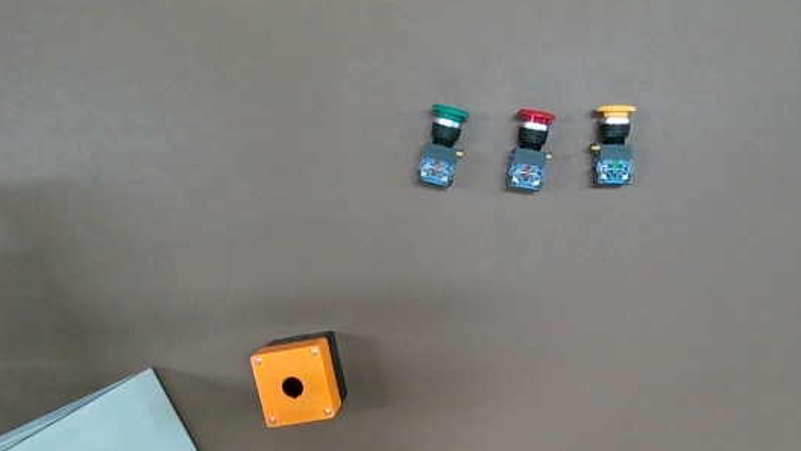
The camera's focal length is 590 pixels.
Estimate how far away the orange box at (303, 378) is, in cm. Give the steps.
Physical size ≈ 8.7 cm
Edges: (257, 388), (342, 371)
Size in the image = √((342 - 257)² + (388 - 371)²) = 87 px
Depth = focal length · physical size / size in the image = 590 · 8.7 / 87 = 59.0 cm
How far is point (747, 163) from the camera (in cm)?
61.2
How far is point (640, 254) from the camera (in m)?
0.63
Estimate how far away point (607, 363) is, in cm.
65.3
